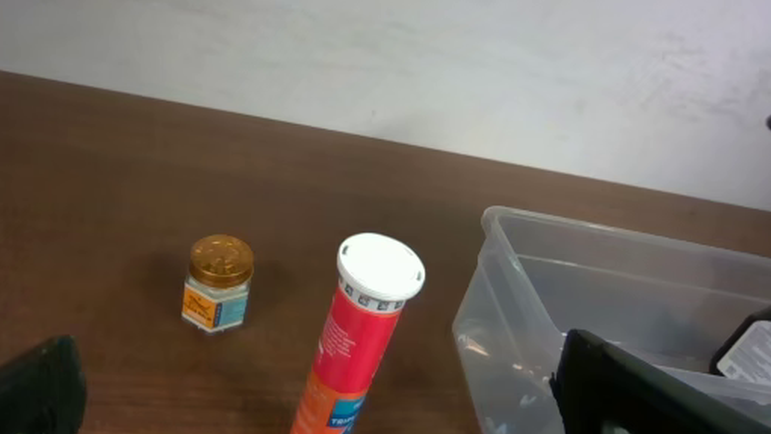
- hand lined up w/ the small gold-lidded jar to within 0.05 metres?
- no
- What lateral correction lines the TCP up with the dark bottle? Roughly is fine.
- 0.31 metres right
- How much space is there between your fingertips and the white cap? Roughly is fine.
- 0.09 metres
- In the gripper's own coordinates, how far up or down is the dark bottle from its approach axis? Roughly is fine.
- 0.19 metres down
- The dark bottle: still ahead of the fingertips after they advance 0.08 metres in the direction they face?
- yes
